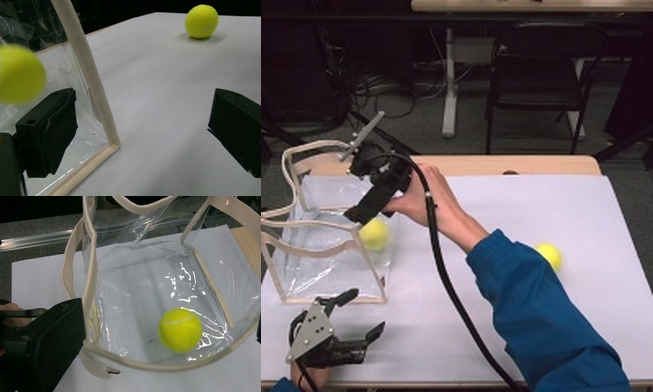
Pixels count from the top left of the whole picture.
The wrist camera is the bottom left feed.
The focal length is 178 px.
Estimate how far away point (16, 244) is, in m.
1.14
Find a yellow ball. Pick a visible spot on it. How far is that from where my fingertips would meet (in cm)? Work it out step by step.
Where the fingertips would meet: at (169, 304), depth ≈ 11.2 cm
Yellow ball: at (180, 330), depth ≈ 26.1 cm
Ahead = object depth − fingertip depth = 26.1 − 11.2 = 14.9 cm
Right of the fingertips ≈ 2.8 cm
Down from the fingertips ≈ 4.7 cm
Distance = √(ahead² + right² + down²) = √(14.9² + 2.8² + 4.7²) = 15.9 cm
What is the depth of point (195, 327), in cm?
26.6
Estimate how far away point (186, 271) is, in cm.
38.6
